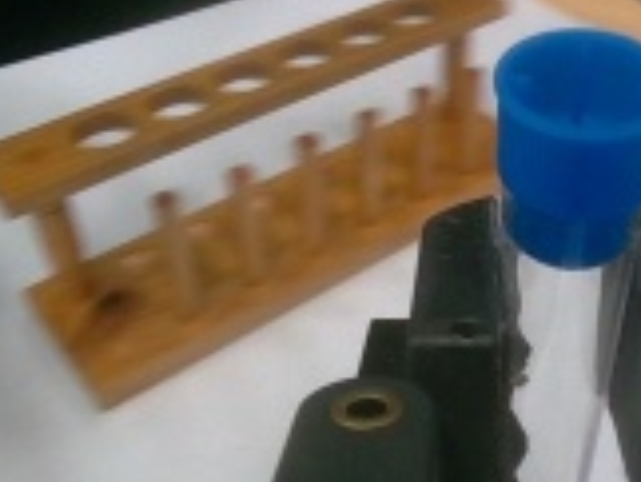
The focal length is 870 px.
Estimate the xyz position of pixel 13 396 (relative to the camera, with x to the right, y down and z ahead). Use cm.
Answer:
(-11.5, 6.0, 35.7)

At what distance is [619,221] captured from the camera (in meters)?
0.07

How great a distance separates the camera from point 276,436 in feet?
1.08

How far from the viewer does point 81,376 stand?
13.71 inches

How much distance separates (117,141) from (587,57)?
294mm

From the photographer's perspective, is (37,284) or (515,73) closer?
(515,73)

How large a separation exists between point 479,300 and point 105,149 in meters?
0.27

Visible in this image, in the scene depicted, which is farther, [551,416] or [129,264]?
[129,264]

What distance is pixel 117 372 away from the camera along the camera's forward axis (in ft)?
1.12

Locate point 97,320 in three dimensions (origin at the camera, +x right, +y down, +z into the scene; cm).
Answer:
(-8.6, 3.1, 36.2)

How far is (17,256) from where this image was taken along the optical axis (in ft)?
1.37

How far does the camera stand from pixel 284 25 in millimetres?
570

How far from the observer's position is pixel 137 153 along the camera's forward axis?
32.9cm

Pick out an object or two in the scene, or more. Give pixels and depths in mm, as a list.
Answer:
- blue-capped tube (579, 248): 70 mm

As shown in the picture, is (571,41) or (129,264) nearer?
(571,41)

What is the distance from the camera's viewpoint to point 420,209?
1.311 ft

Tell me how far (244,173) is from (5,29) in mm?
1017
